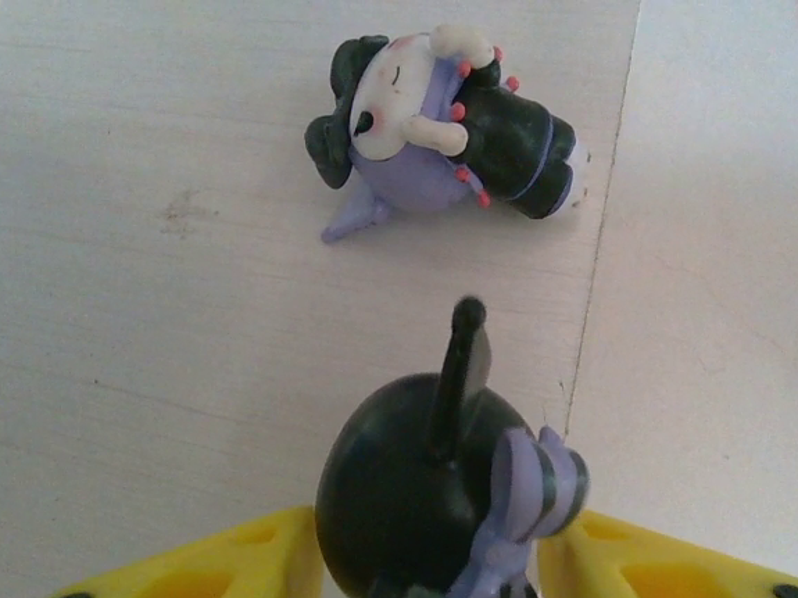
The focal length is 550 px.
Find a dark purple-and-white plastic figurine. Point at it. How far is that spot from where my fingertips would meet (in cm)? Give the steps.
Where the fingertips would meet: at (430, 535), depth ≈ 9.4 cm
Dark purple-and-white plastic figurine: at (428, 121), depth ≈ 10.1 cm
Forward = object depth - fingertip depth = 10.1 - 9.4 = 0.7 cm
Right of the fingertips ≈ 0.0 cm
Down from the fingertips ≈ -7.4 cm
Straight-line distance = √(forward² + right² + down²) = √(0.7² + 0.0² + (-7.4)²) = 7.4 cm
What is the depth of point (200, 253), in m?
0.14
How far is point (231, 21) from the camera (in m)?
0.16
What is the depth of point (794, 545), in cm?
16.3
